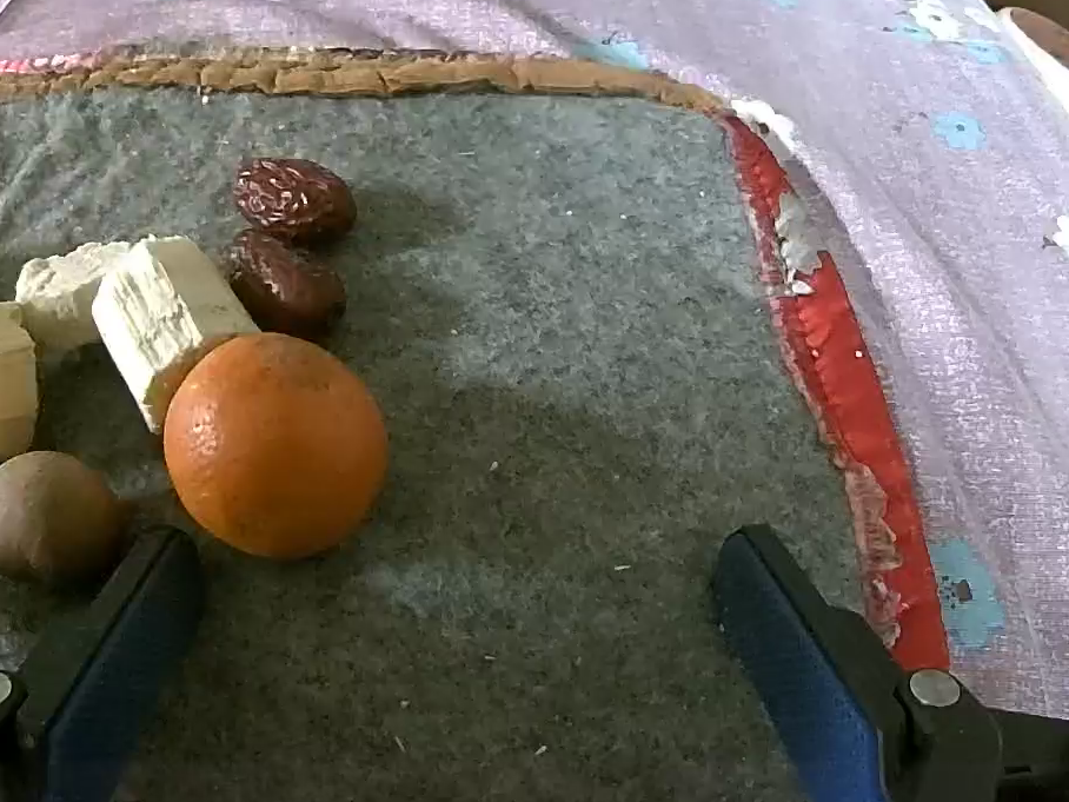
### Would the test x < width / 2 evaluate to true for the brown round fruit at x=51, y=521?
Yes.

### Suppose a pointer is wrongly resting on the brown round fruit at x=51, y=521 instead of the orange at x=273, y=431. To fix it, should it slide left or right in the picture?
Right.

